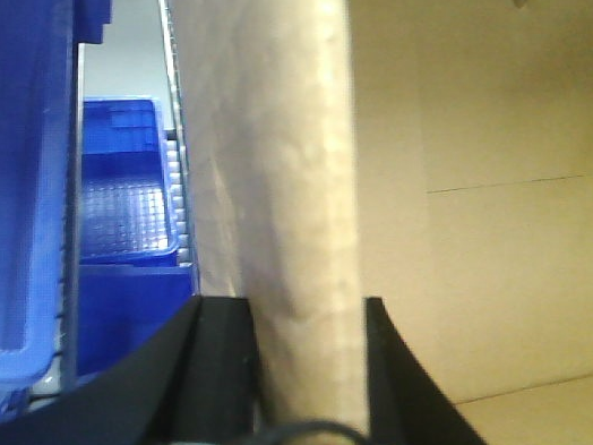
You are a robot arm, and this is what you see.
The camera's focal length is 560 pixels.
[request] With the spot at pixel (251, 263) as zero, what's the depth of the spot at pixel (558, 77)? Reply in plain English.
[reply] Relative to the camera, the spot at pixel (558, 77) is deeper than the spot at pixel (251, 263) by 265 mm.
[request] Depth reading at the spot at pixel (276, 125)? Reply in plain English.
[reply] The range from the camera to the spot at pixel (276, 125) is 81 mm.
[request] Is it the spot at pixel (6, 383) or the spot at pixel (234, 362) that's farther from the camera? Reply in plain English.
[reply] Of the spot at pixel (6, 383) and the spot at pixel (234, 362), the one with the larger depth is the spot at pixel (6, 383).
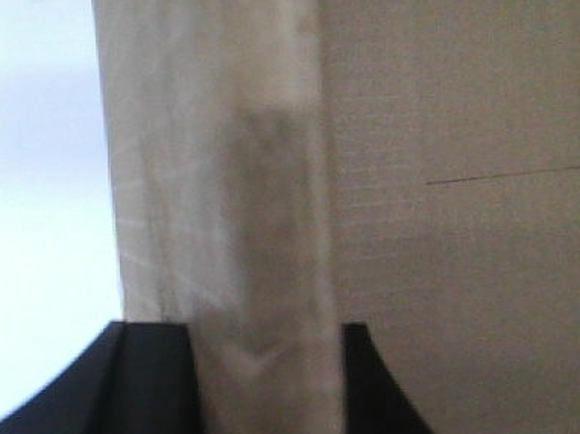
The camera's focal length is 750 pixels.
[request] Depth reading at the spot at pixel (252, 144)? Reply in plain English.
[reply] The range from the camera to the spot at pixel (252, 144) is 74 mm.
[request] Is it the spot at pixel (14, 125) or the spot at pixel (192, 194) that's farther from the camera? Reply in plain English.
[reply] Of the spot at pixel (14, 125) and the spot at pixel (192, 194), the one with the larger depth is the spot at pixel (14, 125).
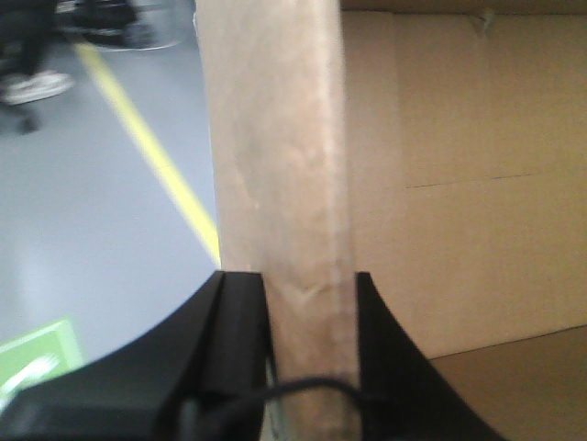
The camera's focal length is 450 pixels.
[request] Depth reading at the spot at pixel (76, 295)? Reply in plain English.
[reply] The range from the camera to the spot at pixel (76, 295) is 1140 mm.
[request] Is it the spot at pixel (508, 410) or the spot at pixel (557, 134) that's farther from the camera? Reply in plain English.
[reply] Of the spot at pixel (508, 410) and the spot at pixel (557, 134), the one with the larger depth is the spot at pixel (557, 134).
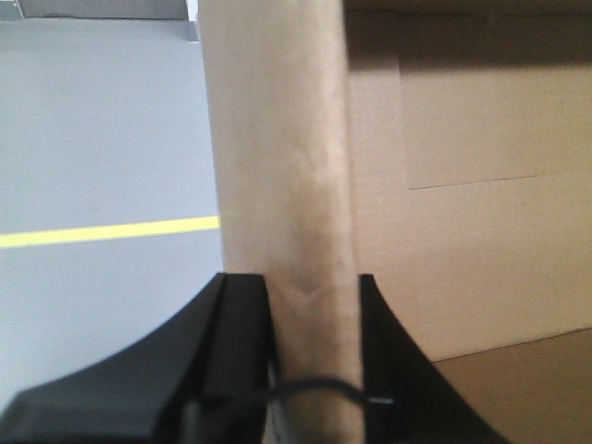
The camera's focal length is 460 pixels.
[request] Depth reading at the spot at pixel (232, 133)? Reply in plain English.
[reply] The range from the camera to the spot at pixel (232, 133) is 142 mm.
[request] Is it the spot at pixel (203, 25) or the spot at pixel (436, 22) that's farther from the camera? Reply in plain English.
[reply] Of the spot at pixel (203, 25) and the spot at pixel (436, 22), the one with the larger depth is the spot at pixel (436, 22).
